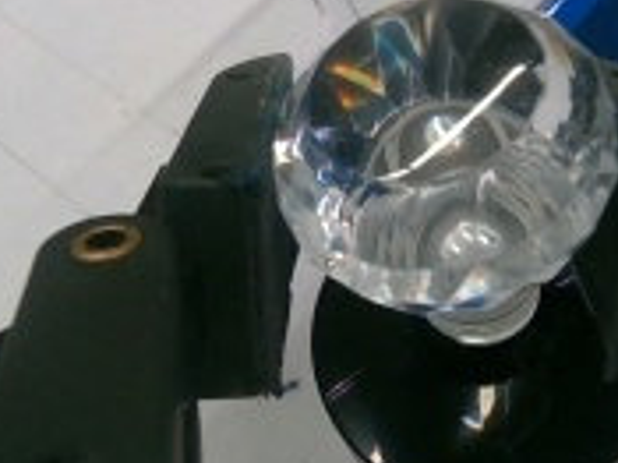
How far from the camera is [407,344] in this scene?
0.11 meters

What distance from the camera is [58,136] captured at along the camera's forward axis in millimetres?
213

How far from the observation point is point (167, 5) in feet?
0.74

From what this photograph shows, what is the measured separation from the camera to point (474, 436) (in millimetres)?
101

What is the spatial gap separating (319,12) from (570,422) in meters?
0.15

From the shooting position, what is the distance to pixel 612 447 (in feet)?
0.32

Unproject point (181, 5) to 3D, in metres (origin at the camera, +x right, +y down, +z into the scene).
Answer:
(-0.037, -0.067, 0.226)

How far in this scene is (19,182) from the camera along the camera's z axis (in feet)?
0.68

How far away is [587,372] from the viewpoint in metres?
0.10

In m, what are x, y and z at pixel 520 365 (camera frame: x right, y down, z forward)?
(0.028, 0.018, 0.102)

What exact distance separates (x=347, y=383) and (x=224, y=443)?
64 mm

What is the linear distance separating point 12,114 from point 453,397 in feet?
0.54

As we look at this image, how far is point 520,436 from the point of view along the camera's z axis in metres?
0.10

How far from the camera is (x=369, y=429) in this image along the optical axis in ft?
0.34

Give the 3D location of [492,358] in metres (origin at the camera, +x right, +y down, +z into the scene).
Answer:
(0.024, 0.017, 0.100)
